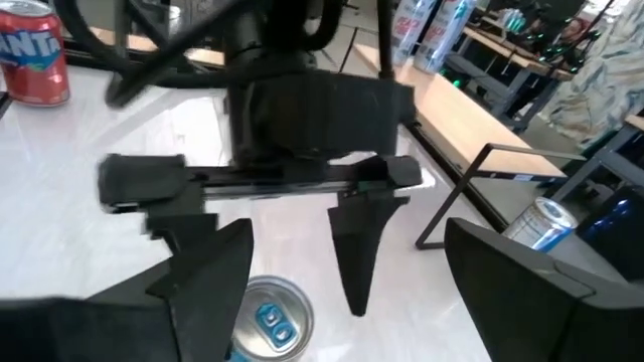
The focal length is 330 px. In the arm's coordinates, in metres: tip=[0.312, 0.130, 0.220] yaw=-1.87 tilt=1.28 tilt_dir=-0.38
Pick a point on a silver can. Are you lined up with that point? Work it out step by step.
Silver can: pixel (274, 325)
Spot straight below the gripper: (296, 350)
Offset right in the picture ≈ -0.012 m
Offset up in the picture ≈ 0.010 m
Picture right, in the arm's axes = (cos(yaw), sin(yaw)) = (cos(-1.87), sin(-1.87)) = (-0.295, -0.956)
Picture up, in the arm's axes = (-sin(yaw), cos(yaw)) = (0.956, -0.295)
Move = offset right * picture right + offset up * picture up = -0.012 * (-0.295, -0.956) + 0.010 * (0.956, -0.295) = (0.013, 0.009) m
New position = tip + move = (0.312, 0.130) + (0.013, 0.009) = (0.325, 0.139) m
Length of the move = sqrt(0.013^2 + 0.009^2) = 0.016 m
Lined up (within 0.02 m)? 0.016 < 0.02, so yes
